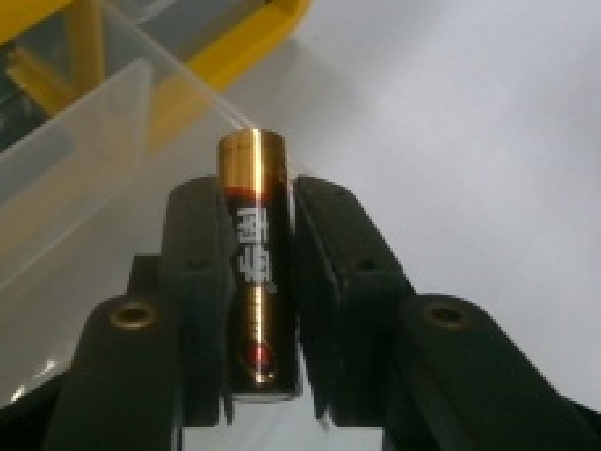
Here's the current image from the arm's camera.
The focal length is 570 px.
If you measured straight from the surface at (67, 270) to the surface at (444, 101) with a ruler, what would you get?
8.6 inches
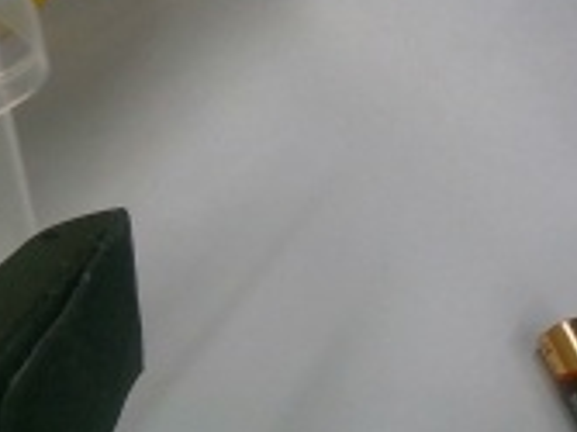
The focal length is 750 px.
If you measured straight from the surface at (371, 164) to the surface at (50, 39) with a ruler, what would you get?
4.2 inches
